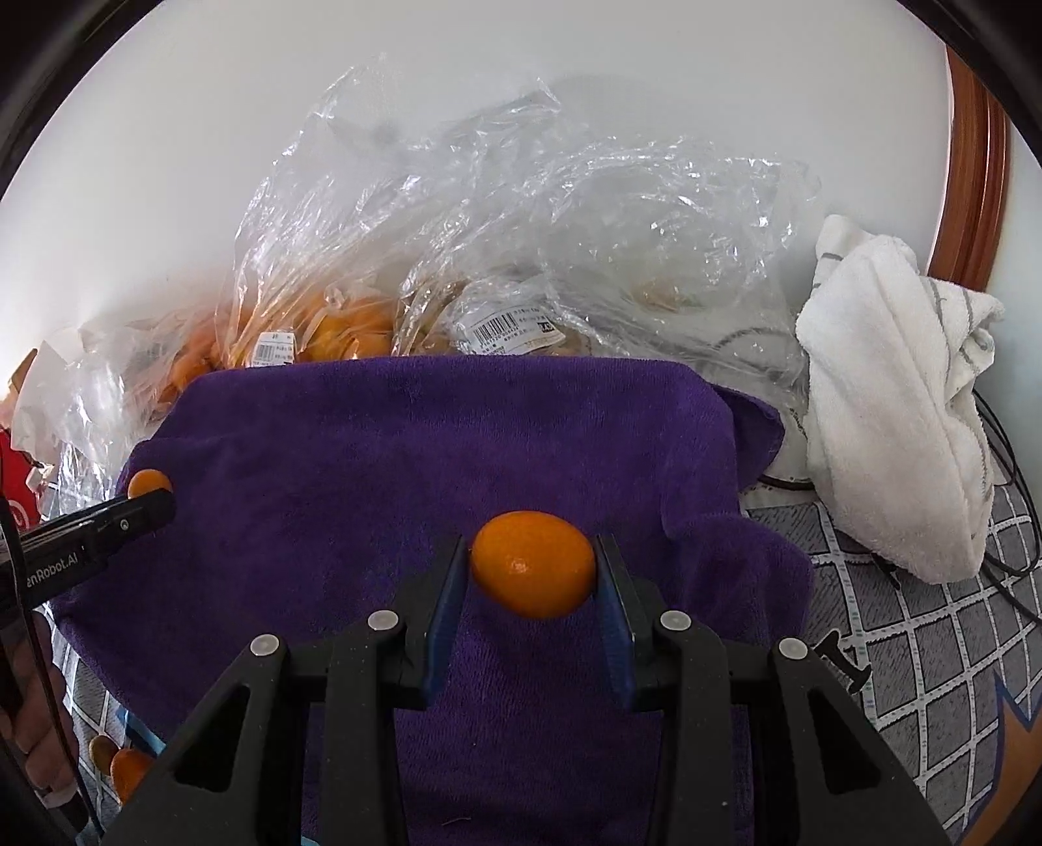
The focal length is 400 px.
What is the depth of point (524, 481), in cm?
17.9
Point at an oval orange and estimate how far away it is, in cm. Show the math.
Location: (529, 559)
Endpoints: (479, 532), (589, 594)
Apparent size = sqrt((589 - 479)^2 + (594 - 532)^2) = 126 px
Physical size: about 3.4 cm
Depth = focal length * physical size / apparent size = 400 * 3.4 / 126 = 10.8 cm
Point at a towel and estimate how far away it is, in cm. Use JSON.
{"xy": [320, 483], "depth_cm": 18.8}
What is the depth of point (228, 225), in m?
0.259
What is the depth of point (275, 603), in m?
0.143
